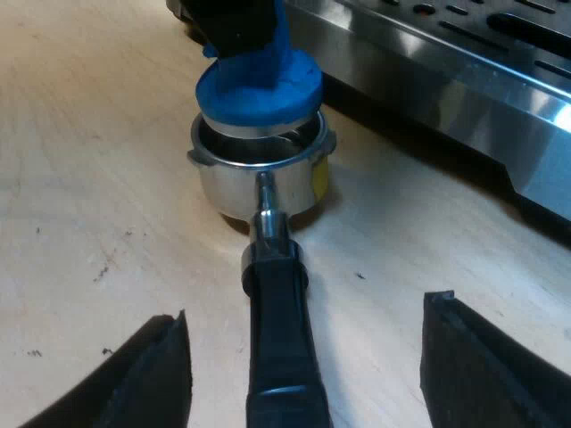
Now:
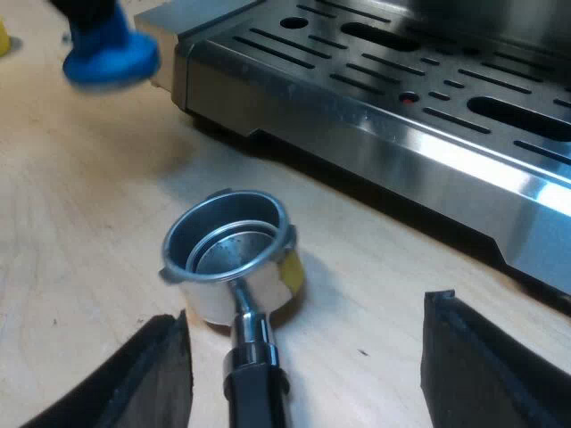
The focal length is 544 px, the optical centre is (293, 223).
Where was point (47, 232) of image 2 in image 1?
[32, 139]
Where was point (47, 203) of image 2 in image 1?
[32, 110]
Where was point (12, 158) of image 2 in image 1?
out of view
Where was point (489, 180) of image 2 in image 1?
[505, 101]
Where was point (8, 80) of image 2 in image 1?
out of view
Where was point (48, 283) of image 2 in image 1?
[32, 191]
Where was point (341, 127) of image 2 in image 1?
[349, 40]
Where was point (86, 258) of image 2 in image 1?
[72, 167]
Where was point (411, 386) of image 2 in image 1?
[407, 310]
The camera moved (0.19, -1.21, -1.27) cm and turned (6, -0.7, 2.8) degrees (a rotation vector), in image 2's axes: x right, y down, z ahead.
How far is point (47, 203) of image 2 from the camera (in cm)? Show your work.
Match in image 1: (32, 110)
Lens distortion: small
With the camera's turn undone = (32, 110) rotated by (-6, 0.7, -2.8) degrees = (40, 181)
Shift in y = 181 - 203 = -22 px
Pixels from centre = 181 - 223 = -42 px
Depth = (focal length * move down - pixels from centre * move ahead) / shift = (544 * (-1.21) - (-42) * (-1.27)) / (-22) = (-658.24 - 53.34) / (-22) = -711.58 / (-22) = 32.3 cm
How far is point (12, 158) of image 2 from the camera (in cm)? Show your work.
Match in image 1: out of view, so can't triangulate
Estimated depth: about 36.0 cm
